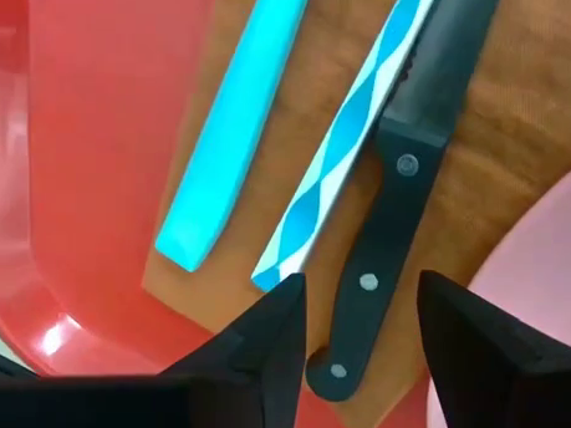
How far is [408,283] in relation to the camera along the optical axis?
0.415ft

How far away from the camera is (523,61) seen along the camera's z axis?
0.298ft

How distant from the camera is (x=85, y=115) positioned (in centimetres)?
16.0

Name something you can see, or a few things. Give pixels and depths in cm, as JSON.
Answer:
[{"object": "orange-brown napkin", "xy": [539, 106], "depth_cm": 9.3}, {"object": "black-handled knife", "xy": [396, 192], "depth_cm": 11.2}]

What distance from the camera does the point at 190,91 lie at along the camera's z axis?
13.8 cm

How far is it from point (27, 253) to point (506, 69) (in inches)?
8.45

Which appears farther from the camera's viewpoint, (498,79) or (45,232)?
(45,232)

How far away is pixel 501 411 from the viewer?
0.060 m

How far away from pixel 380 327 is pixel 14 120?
0.536 ft

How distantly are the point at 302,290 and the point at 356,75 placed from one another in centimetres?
6.1

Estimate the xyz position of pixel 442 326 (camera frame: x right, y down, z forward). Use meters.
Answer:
(0.033, 0.023, 0.081)

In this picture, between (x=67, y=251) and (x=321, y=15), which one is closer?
(x=321, y=15)

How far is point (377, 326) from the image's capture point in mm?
131

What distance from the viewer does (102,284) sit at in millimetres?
196

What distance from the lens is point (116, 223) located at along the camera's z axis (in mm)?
177

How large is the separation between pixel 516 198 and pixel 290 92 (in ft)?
0.233

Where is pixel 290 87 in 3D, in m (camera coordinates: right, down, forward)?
(0.002, -0.037, 0.119)

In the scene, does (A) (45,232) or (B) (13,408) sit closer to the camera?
(B) (13,408)
